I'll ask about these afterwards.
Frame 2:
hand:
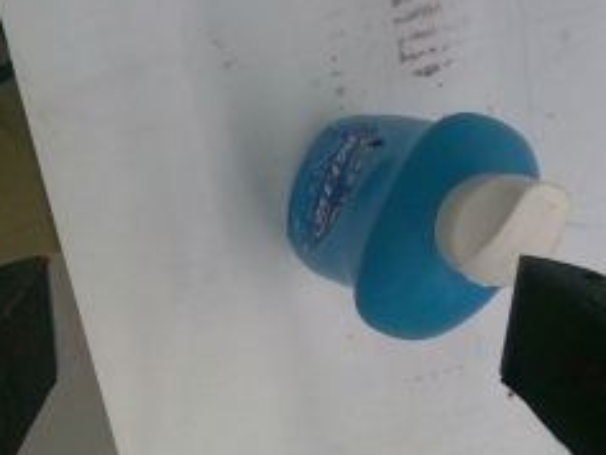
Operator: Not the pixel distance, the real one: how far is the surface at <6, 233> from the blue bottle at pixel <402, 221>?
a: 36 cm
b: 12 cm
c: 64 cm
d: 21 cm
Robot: a
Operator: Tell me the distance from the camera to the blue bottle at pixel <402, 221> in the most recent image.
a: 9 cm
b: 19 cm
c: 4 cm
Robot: b
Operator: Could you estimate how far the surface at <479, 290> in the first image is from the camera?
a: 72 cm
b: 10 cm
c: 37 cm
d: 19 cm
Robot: d
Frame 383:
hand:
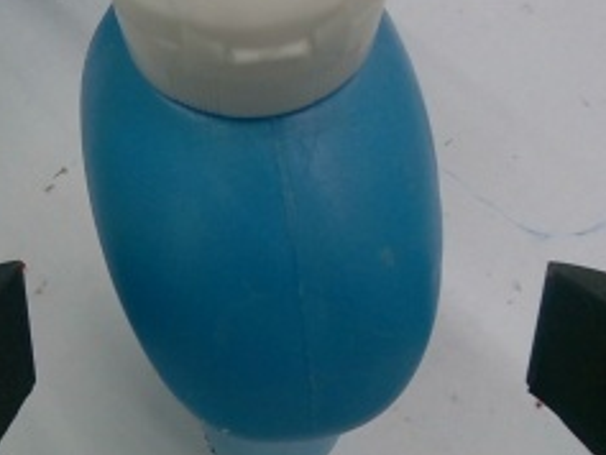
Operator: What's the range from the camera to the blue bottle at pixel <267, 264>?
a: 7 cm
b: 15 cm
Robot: a
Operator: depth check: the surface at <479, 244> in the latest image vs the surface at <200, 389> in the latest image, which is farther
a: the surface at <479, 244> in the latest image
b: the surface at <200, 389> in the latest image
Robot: a
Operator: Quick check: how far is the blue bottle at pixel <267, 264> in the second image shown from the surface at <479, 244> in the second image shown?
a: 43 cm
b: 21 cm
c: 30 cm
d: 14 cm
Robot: b
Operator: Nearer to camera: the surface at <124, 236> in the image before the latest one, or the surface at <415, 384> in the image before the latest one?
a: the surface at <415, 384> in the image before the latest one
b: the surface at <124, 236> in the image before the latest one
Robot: b
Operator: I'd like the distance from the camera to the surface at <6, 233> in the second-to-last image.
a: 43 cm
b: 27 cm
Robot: a
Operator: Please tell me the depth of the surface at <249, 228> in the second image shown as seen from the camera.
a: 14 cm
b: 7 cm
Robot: b
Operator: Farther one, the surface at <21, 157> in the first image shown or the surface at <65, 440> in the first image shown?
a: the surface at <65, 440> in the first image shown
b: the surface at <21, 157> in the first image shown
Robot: a
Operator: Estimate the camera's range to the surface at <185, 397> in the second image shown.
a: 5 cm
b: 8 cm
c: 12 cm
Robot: b
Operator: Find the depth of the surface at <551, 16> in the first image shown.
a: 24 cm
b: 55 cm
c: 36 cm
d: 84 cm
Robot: c
